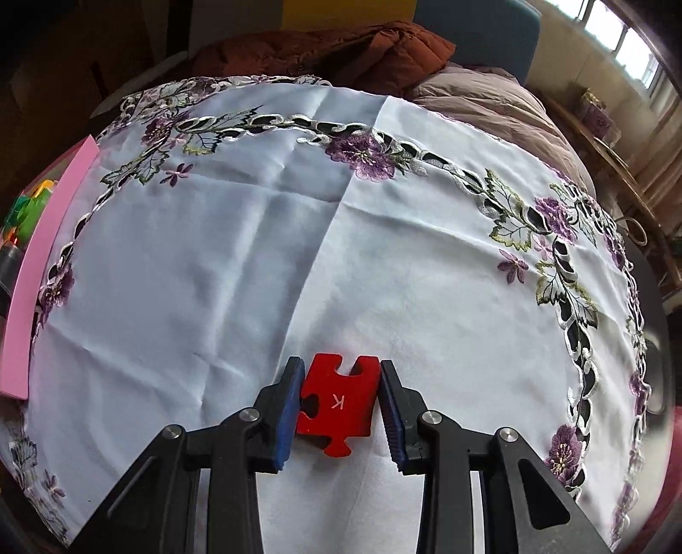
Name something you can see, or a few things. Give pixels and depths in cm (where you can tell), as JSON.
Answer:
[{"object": "white embroidered cloth", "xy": [299, 239], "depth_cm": 14.8}, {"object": "pink box wall", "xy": [39, 264]}]

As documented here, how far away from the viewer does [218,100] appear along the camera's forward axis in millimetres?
217

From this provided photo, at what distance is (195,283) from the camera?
12.9 cm

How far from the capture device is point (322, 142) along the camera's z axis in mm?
187

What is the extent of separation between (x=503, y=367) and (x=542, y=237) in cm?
13.5

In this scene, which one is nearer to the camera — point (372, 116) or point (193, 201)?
point (193, 201)

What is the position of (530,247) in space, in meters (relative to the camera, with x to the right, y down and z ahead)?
(0.156, -0.042, 0.169)

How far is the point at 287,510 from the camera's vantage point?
0.293ft

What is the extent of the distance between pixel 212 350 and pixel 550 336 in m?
0.214

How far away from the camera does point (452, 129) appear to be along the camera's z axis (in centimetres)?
22.7

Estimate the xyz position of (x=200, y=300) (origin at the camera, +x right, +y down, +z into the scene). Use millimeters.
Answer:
(-74, 1, 126)

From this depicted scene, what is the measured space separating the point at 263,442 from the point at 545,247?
24.3 centimetres

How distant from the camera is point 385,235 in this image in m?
0.155

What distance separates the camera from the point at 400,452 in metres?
0.069

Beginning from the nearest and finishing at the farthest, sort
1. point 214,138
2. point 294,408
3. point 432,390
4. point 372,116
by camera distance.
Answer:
point 294,408 → point 432,390 → point 214,138 → point 372,116

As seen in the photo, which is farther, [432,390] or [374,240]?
[374,240]

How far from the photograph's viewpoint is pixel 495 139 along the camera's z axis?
238mm

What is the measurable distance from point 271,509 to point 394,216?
0.180m
